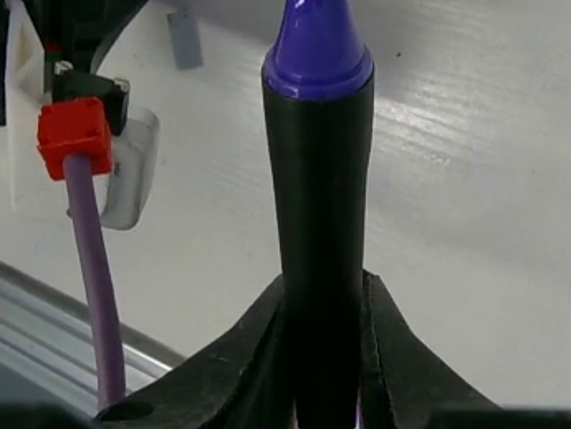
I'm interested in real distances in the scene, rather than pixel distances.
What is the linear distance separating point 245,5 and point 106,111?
0.143m

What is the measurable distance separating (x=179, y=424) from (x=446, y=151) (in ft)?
0.814

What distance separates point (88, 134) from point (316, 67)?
12.3 cm

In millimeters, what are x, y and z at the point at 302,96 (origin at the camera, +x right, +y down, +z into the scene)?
(2, -16, 89)

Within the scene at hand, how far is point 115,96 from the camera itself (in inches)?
8.50

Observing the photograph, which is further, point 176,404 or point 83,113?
point 83,113

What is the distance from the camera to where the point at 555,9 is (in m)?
0.250

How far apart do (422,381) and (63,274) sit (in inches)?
17.95

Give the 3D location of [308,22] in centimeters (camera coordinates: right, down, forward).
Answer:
(0.3, -2.6, 8.6)

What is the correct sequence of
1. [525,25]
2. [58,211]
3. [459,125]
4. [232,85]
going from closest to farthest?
1. [58,211]
2. [525,25]
3. [459,125]
4. [232,85]

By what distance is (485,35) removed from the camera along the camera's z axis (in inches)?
10.58

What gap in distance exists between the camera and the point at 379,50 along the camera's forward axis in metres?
0.299

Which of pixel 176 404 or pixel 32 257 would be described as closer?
pixel 176 404

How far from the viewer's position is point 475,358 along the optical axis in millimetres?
325

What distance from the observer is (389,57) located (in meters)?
0.297

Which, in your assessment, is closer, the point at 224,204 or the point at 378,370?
the point at 378,370

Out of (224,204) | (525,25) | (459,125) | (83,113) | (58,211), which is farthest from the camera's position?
(224,204)

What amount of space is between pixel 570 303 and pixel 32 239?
391 millimetres

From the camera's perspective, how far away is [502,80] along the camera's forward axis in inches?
10.68

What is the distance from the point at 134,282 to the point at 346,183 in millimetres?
379

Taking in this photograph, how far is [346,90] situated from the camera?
8.9 cm

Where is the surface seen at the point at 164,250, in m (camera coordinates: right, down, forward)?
(-0.077, 0.023, 0.430)

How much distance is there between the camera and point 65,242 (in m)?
0.487
